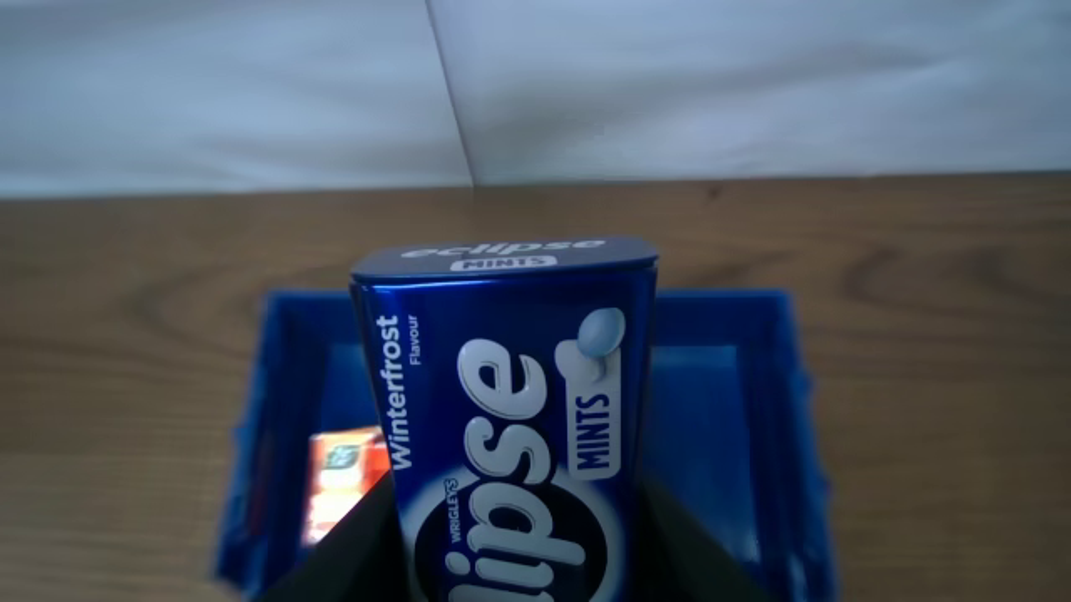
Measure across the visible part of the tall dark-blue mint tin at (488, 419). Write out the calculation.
Physical size ≈ 3.0 cm
Edge pixels: (380, 419), (640, 419)
Size in the image = 640 − 380 = 260 px
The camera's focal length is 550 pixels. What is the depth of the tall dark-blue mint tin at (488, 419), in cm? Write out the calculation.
Depth = focal length × physical size ÷ size in the image = 550 × 3.0 ÷ 260 = 6.3 cm
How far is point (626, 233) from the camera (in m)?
0.42
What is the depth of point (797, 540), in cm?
28.3
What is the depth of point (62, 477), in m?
0.37
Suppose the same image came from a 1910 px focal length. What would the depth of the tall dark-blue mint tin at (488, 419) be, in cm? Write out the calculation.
Depth = focal length × physical size ÷ size in the image = 1910 × 3.0 ÷ 260 = 22.0 cm
